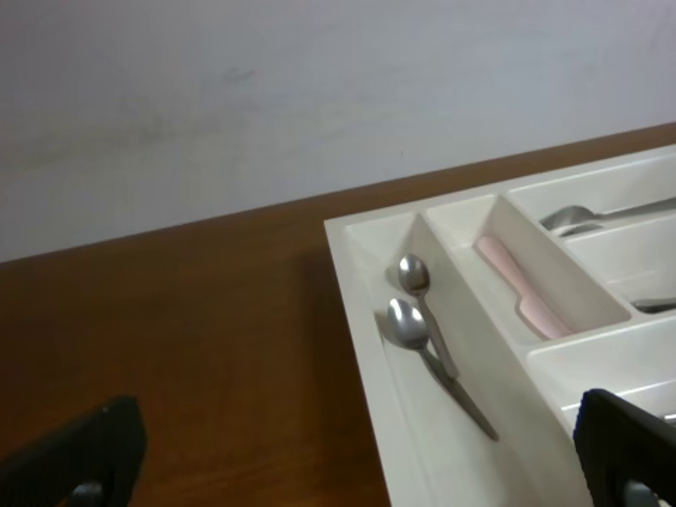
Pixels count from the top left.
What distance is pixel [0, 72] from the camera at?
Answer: 520 mm
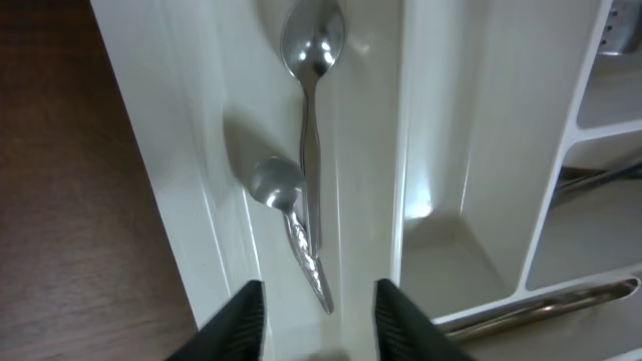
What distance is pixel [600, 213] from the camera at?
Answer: 230 mm
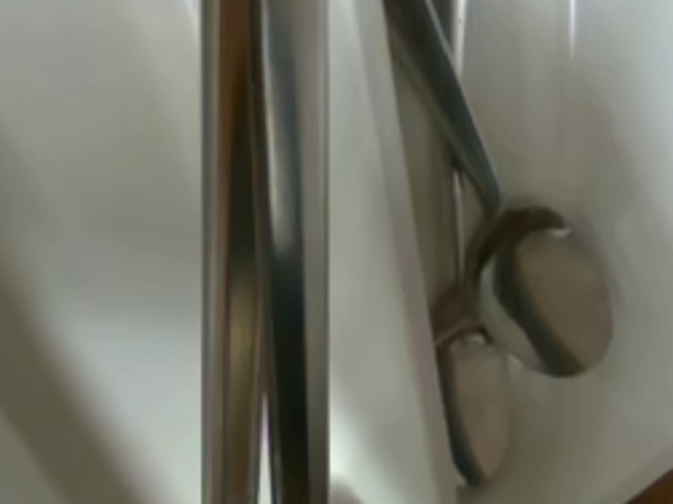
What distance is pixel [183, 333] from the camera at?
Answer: 218 mm
